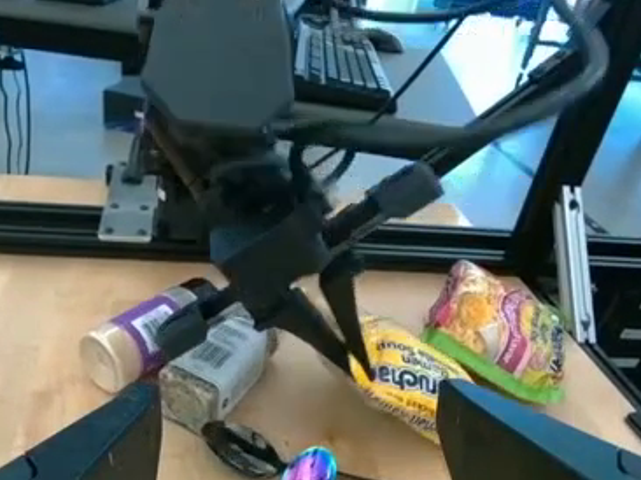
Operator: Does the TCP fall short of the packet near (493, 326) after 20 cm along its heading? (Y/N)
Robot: Y
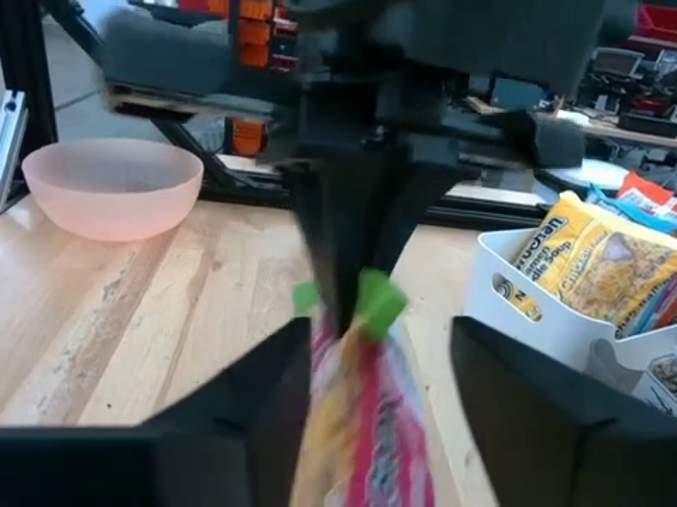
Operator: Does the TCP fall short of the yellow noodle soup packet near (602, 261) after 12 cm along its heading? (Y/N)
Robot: Y
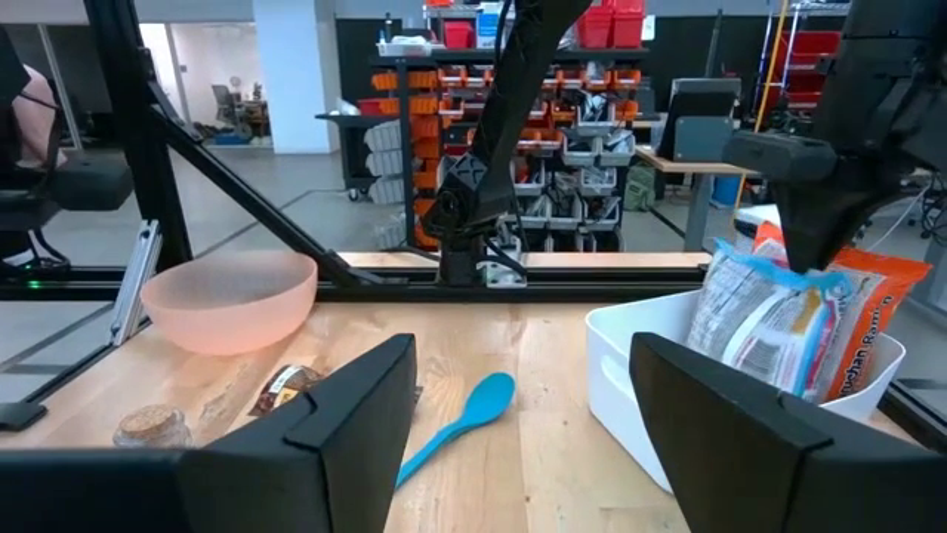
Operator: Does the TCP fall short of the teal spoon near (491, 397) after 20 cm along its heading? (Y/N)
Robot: Y
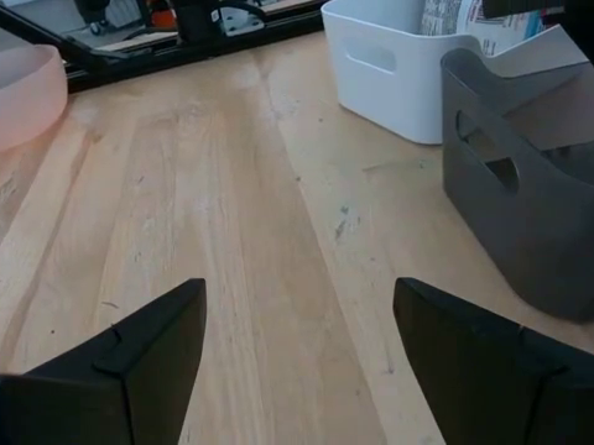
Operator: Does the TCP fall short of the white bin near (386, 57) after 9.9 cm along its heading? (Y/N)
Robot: Y
